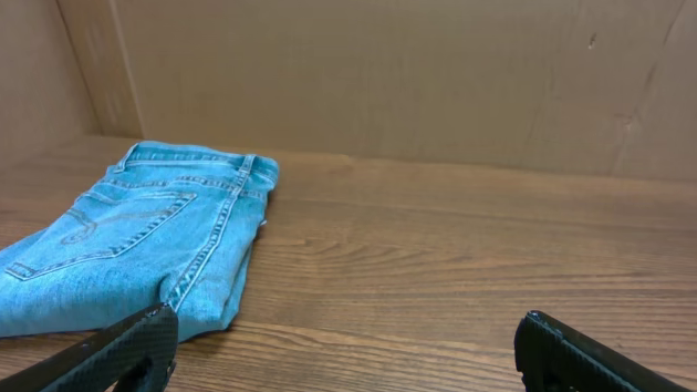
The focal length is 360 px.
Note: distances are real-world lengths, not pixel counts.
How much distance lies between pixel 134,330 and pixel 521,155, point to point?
Around 626 millimetres
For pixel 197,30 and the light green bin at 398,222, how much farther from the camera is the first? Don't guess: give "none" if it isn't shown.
none
